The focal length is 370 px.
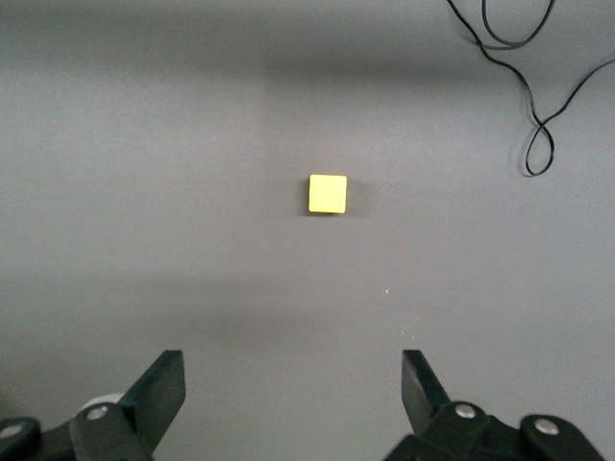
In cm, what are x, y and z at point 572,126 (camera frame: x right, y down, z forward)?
(38.2, -15.4, 53.7)

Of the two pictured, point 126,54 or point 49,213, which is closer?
point 126,54

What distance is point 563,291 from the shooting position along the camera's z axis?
0.571 meters

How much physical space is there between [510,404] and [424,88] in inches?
20.43

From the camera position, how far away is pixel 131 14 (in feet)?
1.755

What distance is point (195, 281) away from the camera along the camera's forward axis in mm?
588

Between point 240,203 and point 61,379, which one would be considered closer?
point 240,203

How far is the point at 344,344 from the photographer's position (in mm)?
595

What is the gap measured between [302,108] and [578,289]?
0.506 m

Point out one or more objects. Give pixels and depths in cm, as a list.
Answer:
- block [328, 194]: 51.3 cm

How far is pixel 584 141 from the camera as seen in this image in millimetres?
539

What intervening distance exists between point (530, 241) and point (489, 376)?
225 millimetres

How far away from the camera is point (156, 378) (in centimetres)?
12.6

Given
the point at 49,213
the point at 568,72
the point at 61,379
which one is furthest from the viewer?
the point at 61,379

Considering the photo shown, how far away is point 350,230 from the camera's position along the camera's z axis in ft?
1.866

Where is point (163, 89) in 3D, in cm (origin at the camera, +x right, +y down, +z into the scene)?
(-21.7, -21.1, 54.8)

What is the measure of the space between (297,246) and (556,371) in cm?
46.1

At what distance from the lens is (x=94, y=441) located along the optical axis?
3.65 inches
